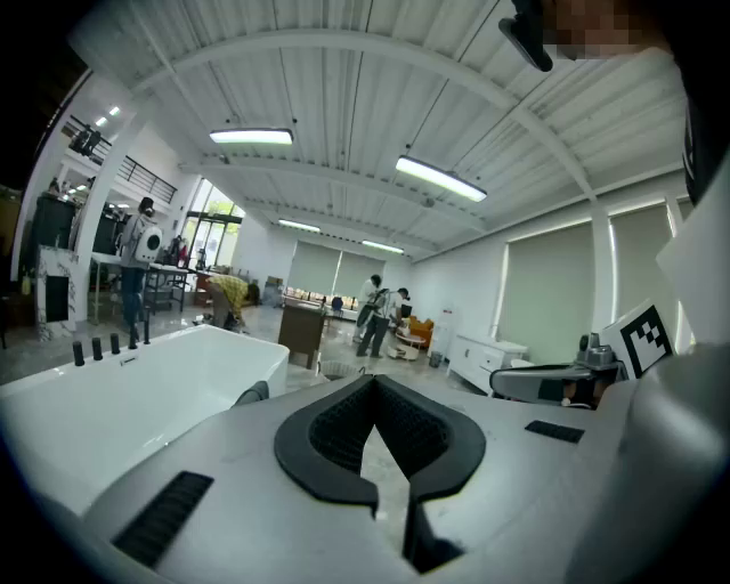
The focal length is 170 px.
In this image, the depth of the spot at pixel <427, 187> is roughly 2399 millimeters.
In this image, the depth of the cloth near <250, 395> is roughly 570 millimeters.
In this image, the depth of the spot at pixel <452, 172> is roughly 1674 millimeters.
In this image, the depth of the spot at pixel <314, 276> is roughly 5002 millimeters.
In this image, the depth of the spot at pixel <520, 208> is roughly 2059 millimeters.
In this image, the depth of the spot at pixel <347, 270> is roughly 5115 millimeters.
